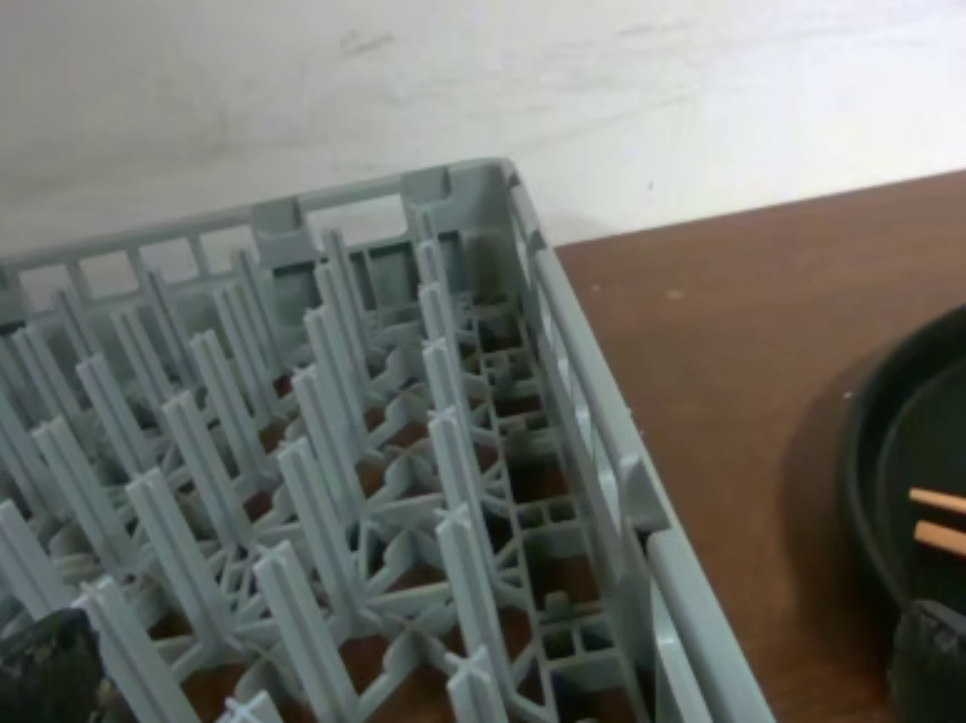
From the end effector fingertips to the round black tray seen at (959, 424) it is 342 millimetres.
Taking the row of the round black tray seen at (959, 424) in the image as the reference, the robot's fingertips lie below it.
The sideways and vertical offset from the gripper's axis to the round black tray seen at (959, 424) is 207 millimetres to the right and 114 millimetres down.
